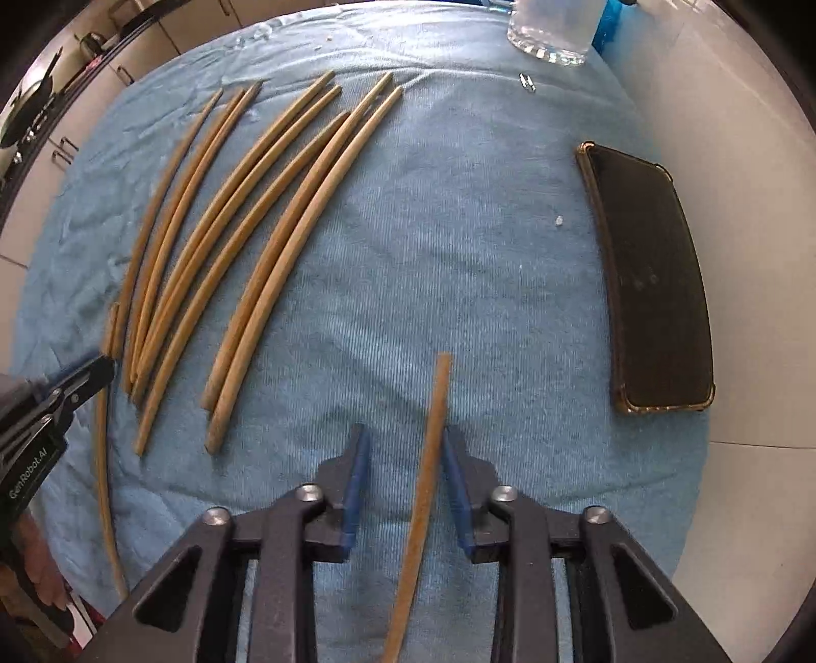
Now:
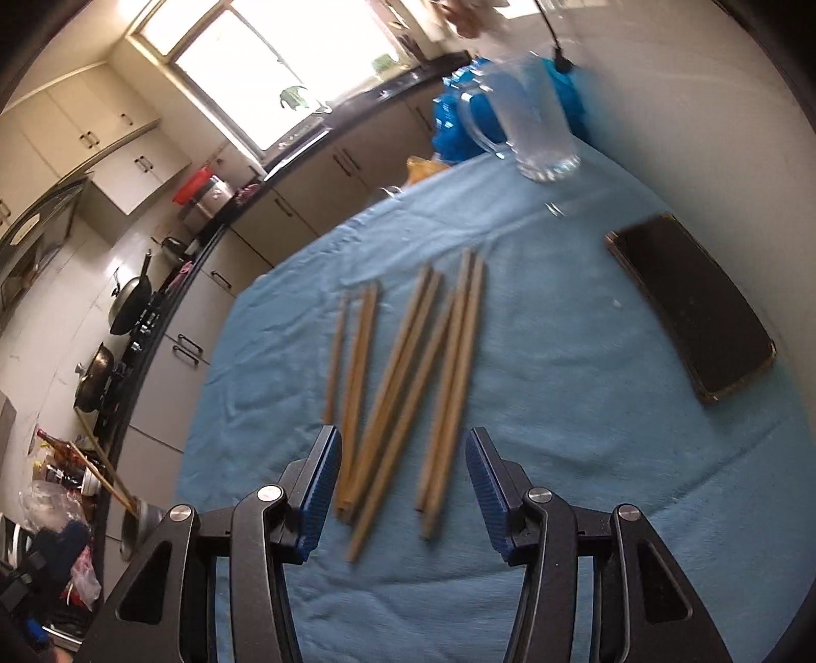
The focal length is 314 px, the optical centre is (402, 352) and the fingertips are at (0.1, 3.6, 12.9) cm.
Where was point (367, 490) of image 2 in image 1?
[156, 364]
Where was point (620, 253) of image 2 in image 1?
[591, 170]
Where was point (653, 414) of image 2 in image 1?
[548, 390]
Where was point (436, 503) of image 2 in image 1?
[227, 406]
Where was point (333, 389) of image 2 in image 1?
[155, 212]
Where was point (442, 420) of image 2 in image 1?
[256, 285]
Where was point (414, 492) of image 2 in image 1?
[204, 382]
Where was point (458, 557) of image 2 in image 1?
[246, 481]
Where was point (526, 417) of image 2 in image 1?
[371, 320]
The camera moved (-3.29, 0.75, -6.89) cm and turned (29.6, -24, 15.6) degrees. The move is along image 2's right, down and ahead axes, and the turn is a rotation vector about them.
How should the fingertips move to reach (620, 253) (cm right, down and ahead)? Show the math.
Same point in image 1: (591, 170)
Lens distortion: too large to triangulate
Depth ≈ 19.8 cm
Right of the camera ≈ 17.6 cm
Down from the camera ≈ -8.0 cm
Offset = (right, down, depth) - fingertips = (17.6, -8.0, 19.8) - (0.1, 3.6, 12.9) = (17.5, -11.6, 6.9) cm
Would the fingertips close on that exact spot? no
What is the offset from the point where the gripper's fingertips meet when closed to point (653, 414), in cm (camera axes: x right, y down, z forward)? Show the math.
Same point in image 1: (548, 390)
Lens distortion: too large to triangulate
Depth ≈ 14.1 cm
Right of the camera ≈ 15.2 cm
Down from the camera ≈ 3.7 cm
Offset = (right, down, depth) - fingertips = (15.2, 3.7, 14.1) - (0.1, 3.6, 12.9) = (15.1, 0.1, 1.2) cm
Would the fingertips close on that exact spot? no
